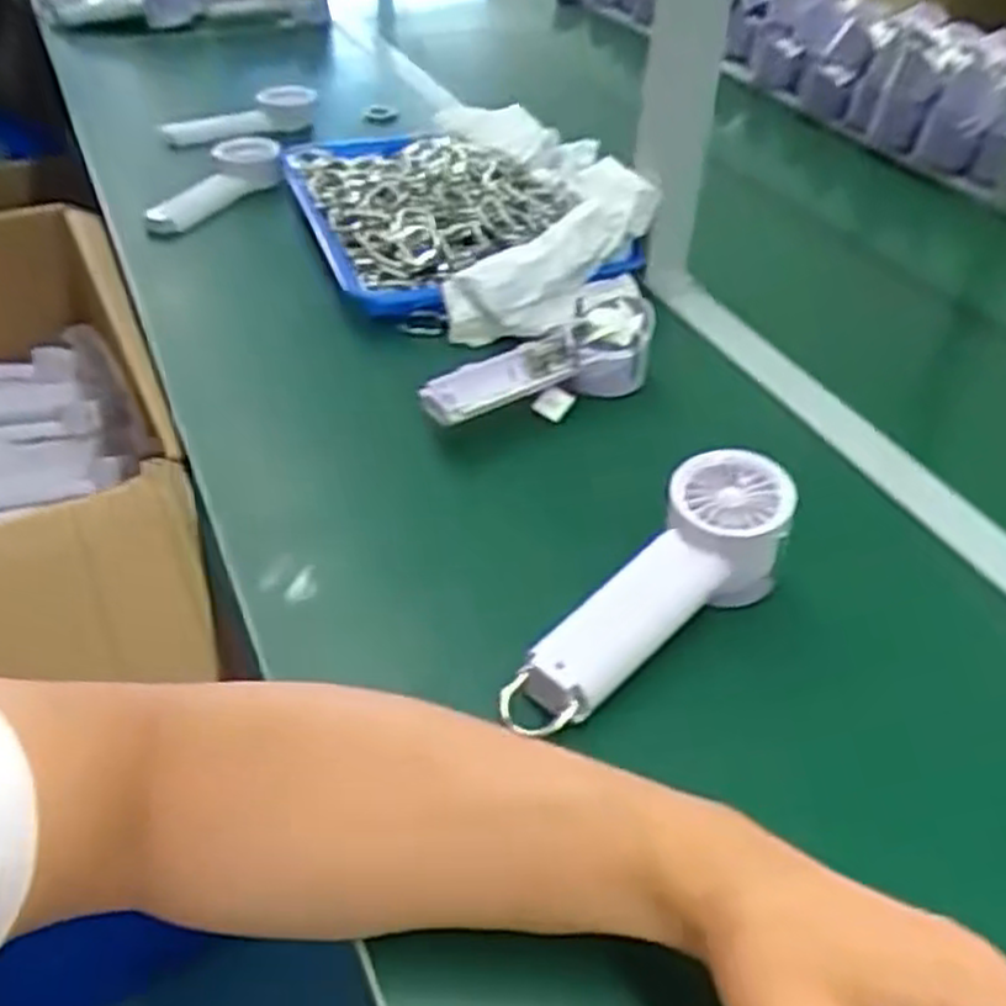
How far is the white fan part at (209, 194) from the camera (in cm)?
95.4
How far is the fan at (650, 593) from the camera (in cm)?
49.8
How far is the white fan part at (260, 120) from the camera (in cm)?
104.7
